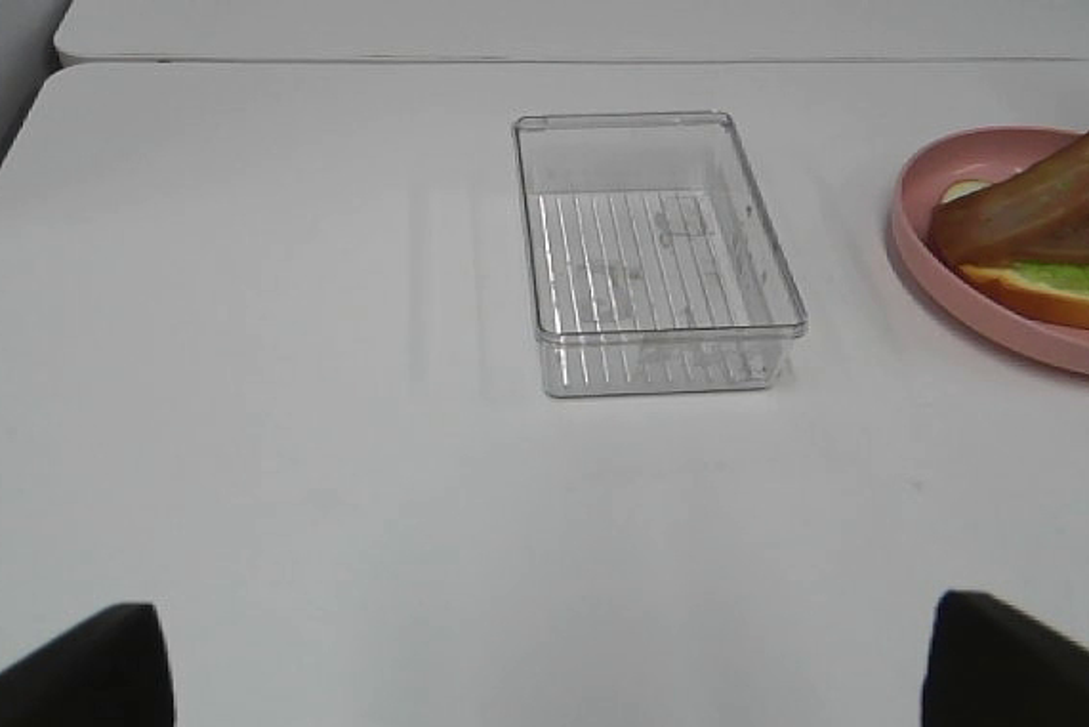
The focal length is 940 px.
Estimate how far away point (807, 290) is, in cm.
53.9
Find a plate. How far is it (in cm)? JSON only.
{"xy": [990, 153], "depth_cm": 60.3}
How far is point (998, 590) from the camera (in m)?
0.414
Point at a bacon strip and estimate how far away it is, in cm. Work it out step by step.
Location: (981, 228)
Edges: (1042, 161), (1075, 222)
Apparent size = sqrt((1075 - 1042)**2 + (222 - 161)**2) = 69 px
Real size ~ 3.6 cm
Depth = focal length * real size / apparent size = 940 * 3.6 / 69 = 49.0 cm
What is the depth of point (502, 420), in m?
0.470
